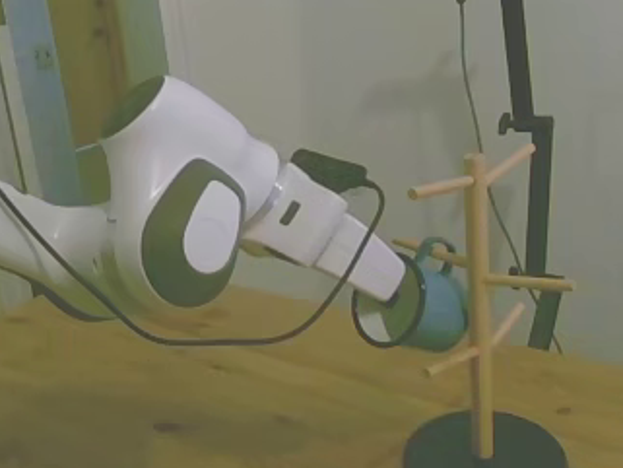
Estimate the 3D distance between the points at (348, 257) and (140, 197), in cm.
17.3
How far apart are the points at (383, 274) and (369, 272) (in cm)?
1.3
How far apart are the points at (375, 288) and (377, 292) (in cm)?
0.4
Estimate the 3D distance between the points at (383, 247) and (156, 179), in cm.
19.3
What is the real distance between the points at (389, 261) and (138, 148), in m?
0.223
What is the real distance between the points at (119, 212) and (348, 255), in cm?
18.4
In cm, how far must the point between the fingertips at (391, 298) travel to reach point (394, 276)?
14.8
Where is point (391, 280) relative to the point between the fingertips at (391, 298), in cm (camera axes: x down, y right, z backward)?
-3.7, -3.0, 14.1
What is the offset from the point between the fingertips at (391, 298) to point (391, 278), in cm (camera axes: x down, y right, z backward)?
-3.9, -3.0, 14.2
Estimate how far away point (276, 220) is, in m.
0.620
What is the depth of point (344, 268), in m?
0.604
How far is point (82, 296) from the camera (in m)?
0.613
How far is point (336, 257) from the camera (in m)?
0.604
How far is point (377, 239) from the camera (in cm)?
61.2
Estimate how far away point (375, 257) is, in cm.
61.2
